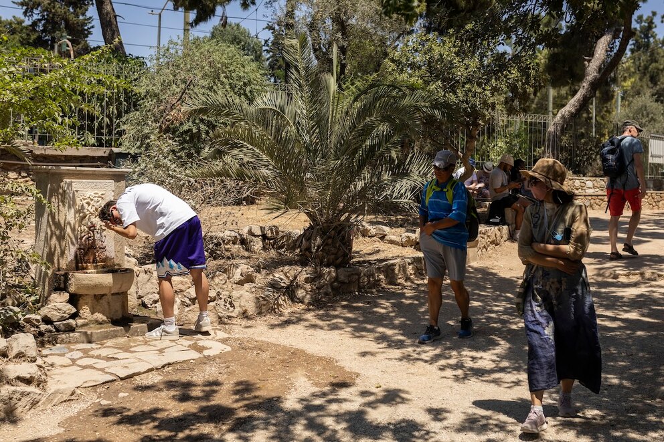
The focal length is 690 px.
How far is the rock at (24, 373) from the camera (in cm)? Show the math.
Opposite edges: (0, 370), (43, 375)
True span ≈ 28.7 cm
Span in the image = √((43 − 0)² + (375 − 370)²) = 43 px
Depth = focal length × true span / span in the image = 690 × 28.7 / 43 = 460.5 cm
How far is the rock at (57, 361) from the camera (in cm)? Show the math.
Opposite edges: (44, 361), (72, 361)
True span ≈ 21.1 cm
Span in the image = 72 − 44 = 28 px
Depth = focal length × true span / span in the image = 690 × 21.1 / 28 = 520.0 cm
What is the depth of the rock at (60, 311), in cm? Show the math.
Opposite edges: (39, 314), (76, 310)
True span ≈ 31.3 cm
Span in the image = √((76 − 39)² + (314 − 310)²) = 37 px
Depth = focal length × true span / span in the image = 690 × 31.3 / 37 = 583.7 cm
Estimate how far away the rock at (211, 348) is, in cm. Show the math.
Opposite edges: (196, 342), (230, 349)
True span ≈ 30.2 cm
Span in the image = √((230 − 196)² + (349 − 342)²) = 35 px
Depth = focal length × true span / span in the image = 690 × 30.2 / 35 = 595.4 cm
